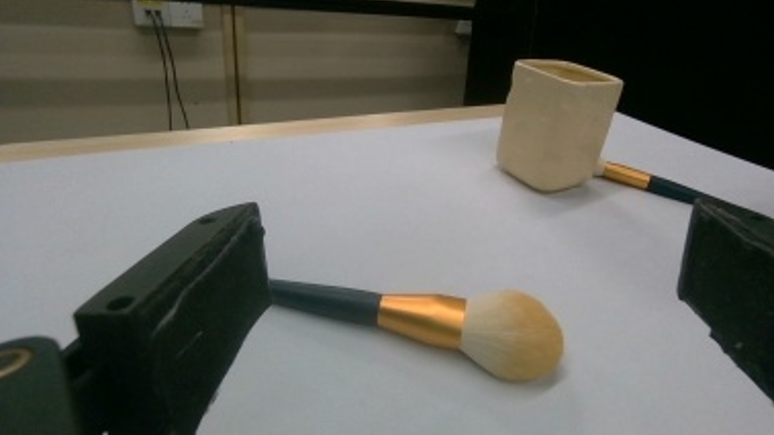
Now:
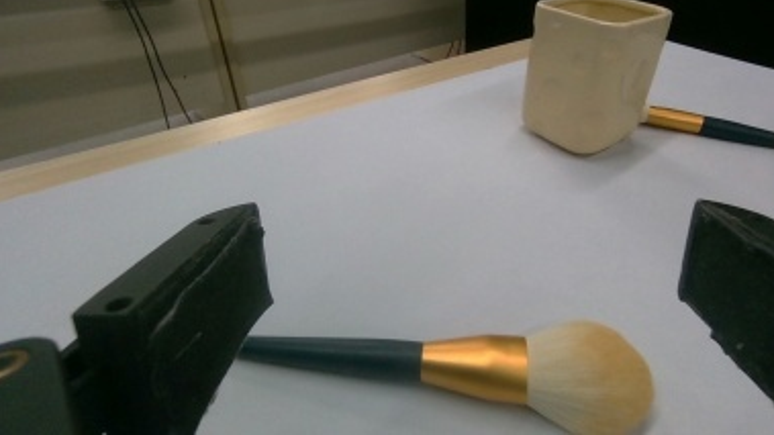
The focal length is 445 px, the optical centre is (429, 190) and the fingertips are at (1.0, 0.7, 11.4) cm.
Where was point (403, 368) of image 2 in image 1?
[364, 311]
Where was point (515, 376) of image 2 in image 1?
[453, 324]
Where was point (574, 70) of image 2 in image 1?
[540, 117]
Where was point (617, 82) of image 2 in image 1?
[574, 131]
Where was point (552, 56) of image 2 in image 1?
[523, 104]
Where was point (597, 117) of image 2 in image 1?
[556, 159]
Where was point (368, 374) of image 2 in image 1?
[335, 314]
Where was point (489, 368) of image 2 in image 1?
[432, 316]
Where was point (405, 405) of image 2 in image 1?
[363, 344]
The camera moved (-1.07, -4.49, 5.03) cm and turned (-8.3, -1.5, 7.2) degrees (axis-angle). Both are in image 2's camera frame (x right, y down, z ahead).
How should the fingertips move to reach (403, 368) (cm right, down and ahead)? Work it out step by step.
Match in image 1: (364, 311)
Lens distortion: small
Without the rotation = (364, 311) rotated by (8.3, 1.5, -7.2) degrees = (389, 250)
Parallax in y = 250 − 368 = -118 px
Pixels from centre = 250 − 190 = 60 px
Depth = (focal length × move down − pixels from centre × move ahead) ÷ parallax = (445 × (-4.49) − 60 × 5.03) ÷ (-118) = (-1998.05 − 301.8) ÷ (-118) = -2299.85 ÷ (-118) = 19.5 cm
Right of the camera = (x − centre x) × depth ÷ focal length = (403 − 429) × 19.5 ÷ 445 = -1.1 cm
Down from the camera = (y − centre y) × depth ÷ focal length = (368 − 190) × 19.5 ÷ 445 = 7.8 cm
From the fingertips = (right, down, depth) − fingertips = (-1.1, 7.8, 19.5) − (1.0, 0.7, 11.4) = (-2.1, 7.1, 8.1) cm
Between the fingers? no
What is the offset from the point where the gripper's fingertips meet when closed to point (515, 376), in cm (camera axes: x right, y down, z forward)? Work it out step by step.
Match in image 1: (453, 324)
Lens distortion: small
Without the rotation = (453, 324) rotated by (8.3, 1.5, -7.2) degrees = (476, 252)
Parallax in y = 252 − 376 = -124 px
Pixels from centre = 252 − 190 = 62 px
Depth = (focal length × move down − pixels from centre × move ahead) ÷ parallax = (445 × (-4.49) − 62 × 5.03) ÷ (-124) = (-1998.05 − 311.86) ÷ (-124) = -2309.91 ÷ (-124) = 18.6 cm
Right of the camera = (x − centre x) × depth ÷ focal length = (515 − 429) × 18.6 ÷ 445 = 3.6 cm
Down from the camera = (y − centre y) × depth ÷ focal length = (376 − 190) × 18.6 ÷ 445 = 7.8 cm
From the fingertips = (right, down, depth) − fingertips = (3.6, 7.8, 18.6) − (1.0, 0.7, 11.4) = (2.6, 7.1, 7.2) cm
Between the fingers? no
